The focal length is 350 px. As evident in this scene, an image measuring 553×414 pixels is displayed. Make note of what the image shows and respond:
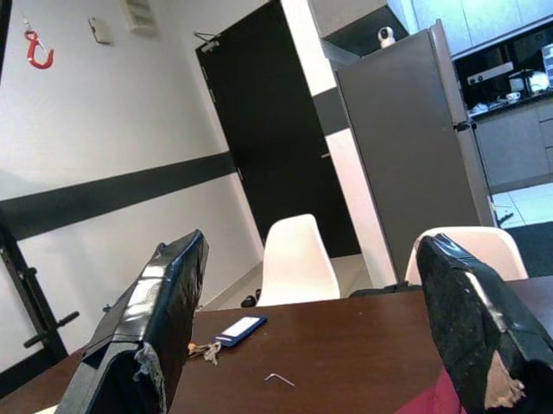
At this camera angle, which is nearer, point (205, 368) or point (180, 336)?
point (180, 336)

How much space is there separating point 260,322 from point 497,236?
49.8 centimetres

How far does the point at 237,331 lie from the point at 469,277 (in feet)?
2.170

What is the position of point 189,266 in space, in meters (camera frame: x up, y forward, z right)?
(-0.017, 0.089, -0.022)

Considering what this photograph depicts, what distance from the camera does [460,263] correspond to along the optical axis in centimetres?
8.4

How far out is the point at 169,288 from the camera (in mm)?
77

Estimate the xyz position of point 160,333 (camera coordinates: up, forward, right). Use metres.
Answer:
(-0.026, 0.070, -0.023)

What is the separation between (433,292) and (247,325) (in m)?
0.653

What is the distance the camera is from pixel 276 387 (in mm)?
478

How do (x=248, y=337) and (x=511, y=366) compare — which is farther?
(x=248, y=337)

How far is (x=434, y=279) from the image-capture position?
9.2 centimetres

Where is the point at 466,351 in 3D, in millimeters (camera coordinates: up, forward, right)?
(-34, 78, 42)

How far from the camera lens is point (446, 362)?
0.292ft

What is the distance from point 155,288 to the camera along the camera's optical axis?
7.6cm

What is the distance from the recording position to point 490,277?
0.079 metres

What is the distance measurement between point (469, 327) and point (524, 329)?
0.012 metres

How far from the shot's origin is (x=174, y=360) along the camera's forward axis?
77 millimetres

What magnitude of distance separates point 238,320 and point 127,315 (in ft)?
2.402

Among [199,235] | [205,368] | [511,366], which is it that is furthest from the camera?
[205,368]

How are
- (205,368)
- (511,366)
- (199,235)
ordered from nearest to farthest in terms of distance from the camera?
1. (511,366)
2. (199,235)
3. (205,368)

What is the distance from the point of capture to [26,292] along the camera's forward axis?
4.674 ft

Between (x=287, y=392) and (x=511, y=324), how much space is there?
0.455 m

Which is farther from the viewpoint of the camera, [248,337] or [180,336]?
[248,337]
